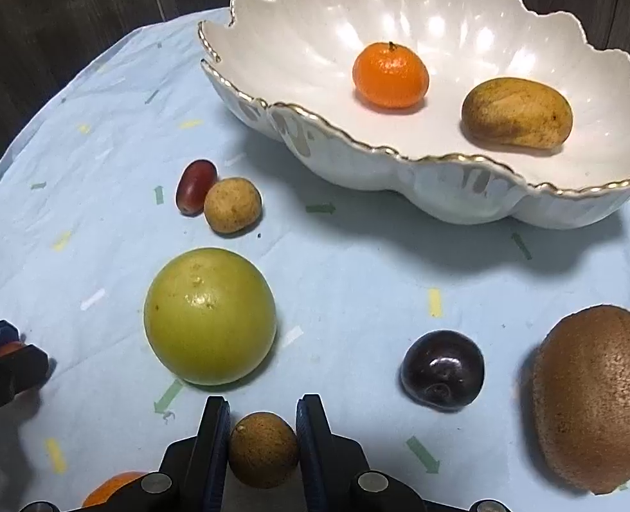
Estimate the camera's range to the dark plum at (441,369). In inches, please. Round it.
5
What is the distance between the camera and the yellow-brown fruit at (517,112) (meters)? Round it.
0.19
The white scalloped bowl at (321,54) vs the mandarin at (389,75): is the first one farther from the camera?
yep
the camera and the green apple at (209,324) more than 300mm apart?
nope
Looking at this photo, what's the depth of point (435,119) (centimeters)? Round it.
23
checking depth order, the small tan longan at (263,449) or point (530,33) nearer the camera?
small tan longan at (263,449)
